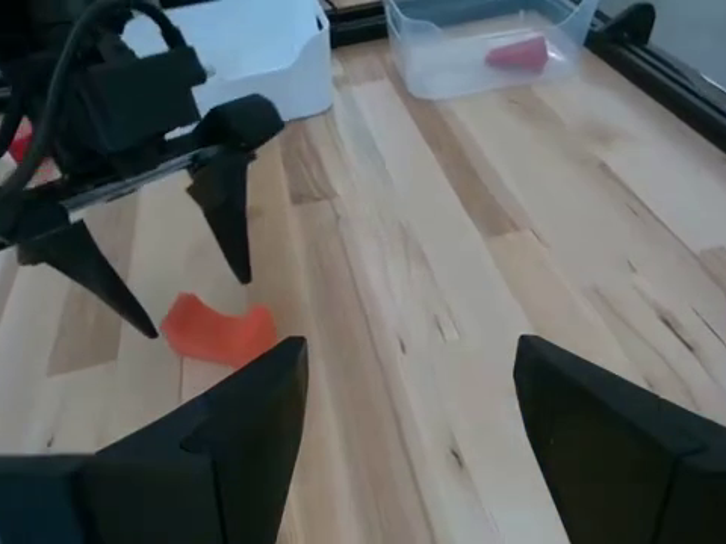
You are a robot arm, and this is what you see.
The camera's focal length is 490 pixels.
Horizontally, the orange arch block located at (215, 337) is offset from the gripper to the left.
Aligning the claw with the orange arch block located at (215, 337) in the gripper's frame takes 0.104 meters to the left and 0.085 meters down.
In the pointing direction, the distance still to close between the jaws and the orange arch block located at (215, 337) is 0.173 meters.
